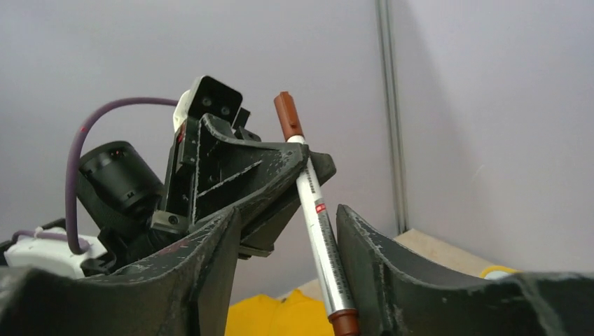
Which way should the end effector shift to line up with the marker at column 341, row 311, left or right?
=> right
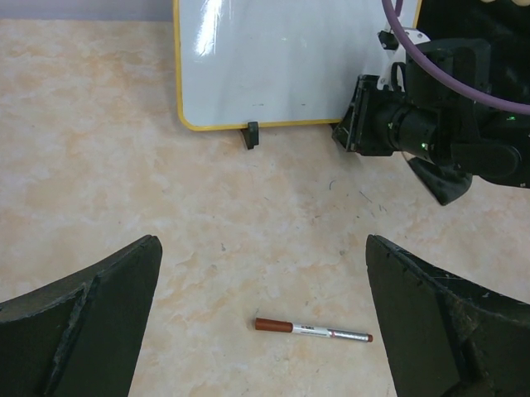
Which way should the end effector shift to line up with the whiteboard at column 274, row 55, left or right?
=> right
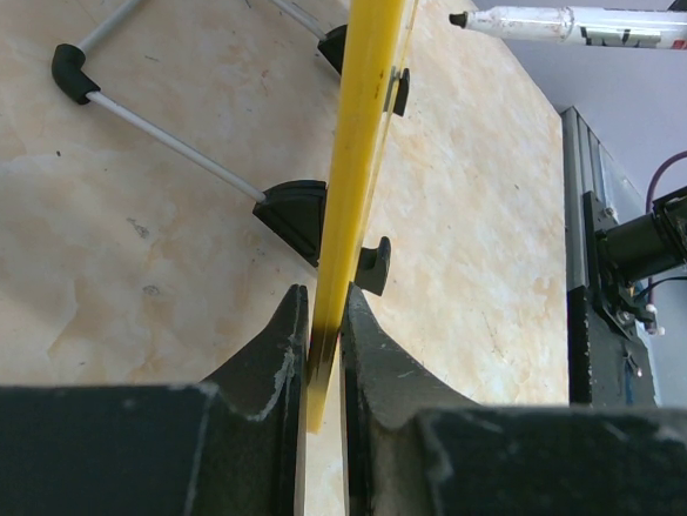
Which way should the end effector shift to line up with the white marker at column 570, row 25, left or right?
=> right
